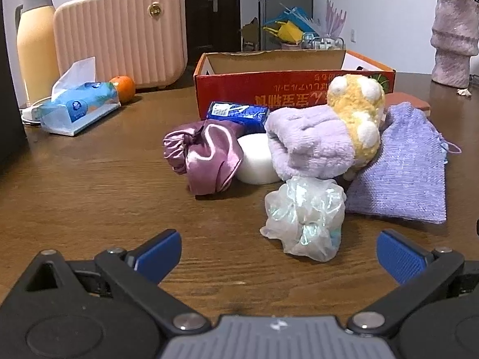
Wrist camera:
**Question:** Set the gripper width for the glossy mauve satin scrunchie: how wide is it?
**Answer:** I'd estimate 7.3 centimeters.

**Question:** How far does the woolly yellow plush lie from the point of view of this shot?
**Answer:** It's 28.8 centimeters away.

